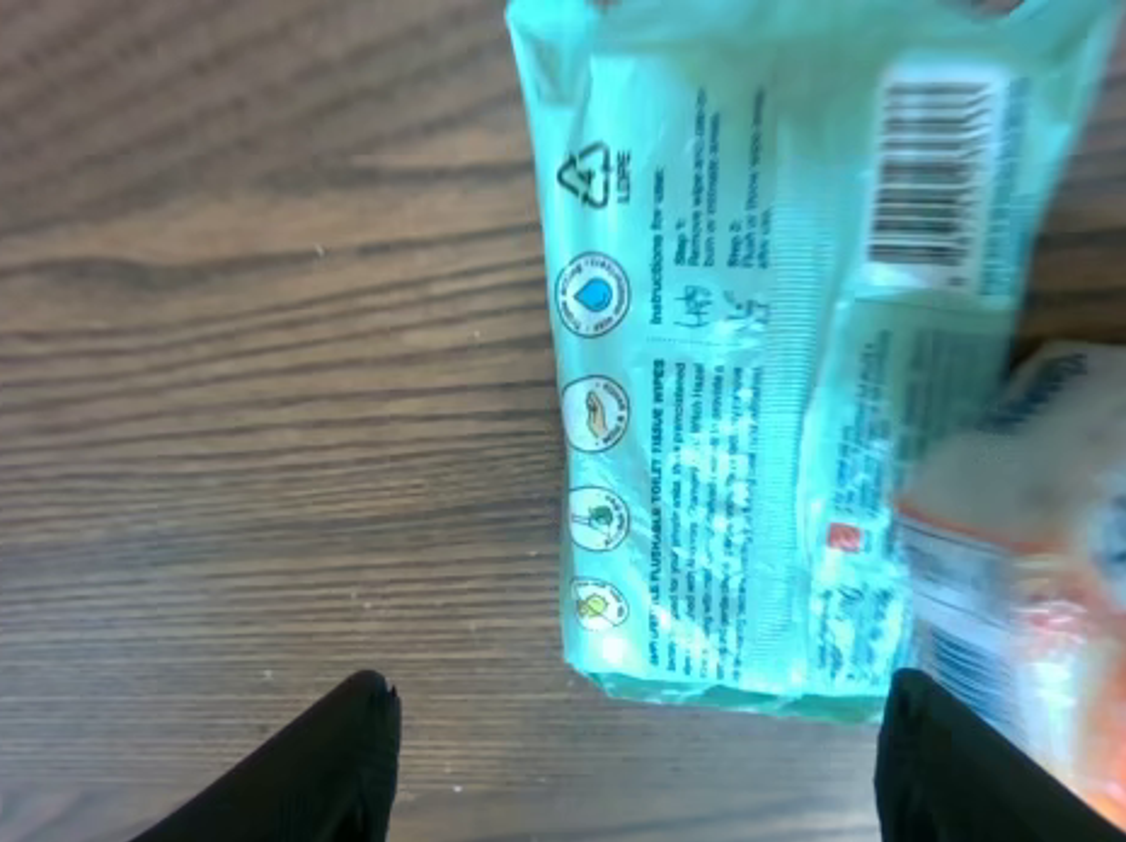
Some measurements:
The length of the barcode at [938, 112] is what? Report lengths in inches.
Roughly 1.0 inches

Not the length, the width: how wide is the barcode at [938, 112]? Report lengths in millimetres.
Roughly 14 millimetres

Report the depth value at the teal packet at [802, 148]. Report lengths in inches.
Roughly 4.3 inches

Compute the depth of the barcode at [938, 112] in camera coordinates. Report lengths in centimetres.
Roughly 10.4 centimetres

